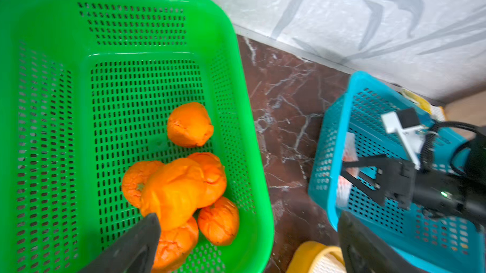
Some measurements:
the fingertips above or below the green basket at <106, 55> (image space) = below
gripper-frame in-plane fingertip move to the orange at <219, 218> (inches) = left: 1.5 and down: 5.2
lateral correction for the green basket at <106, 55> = left
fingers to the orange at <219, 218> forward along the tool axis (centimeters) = 9.7
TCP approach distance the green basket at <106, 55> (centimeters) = 24.5
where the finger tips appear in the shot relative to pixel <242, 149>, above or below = below
